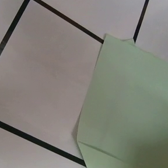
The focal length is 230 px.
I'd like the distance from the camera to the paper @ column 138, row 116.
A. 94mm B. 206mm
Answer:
B.
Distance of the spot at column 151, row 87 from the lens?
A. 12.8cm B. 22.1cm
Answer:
B.
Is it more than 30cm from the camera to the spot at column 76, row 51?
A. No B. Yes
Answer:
A.
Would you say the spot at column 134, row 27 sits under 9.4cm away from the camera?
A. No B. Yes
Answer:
A.
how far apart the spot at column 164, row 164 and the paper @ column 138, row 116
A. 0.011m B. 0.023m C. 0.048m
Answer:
C.
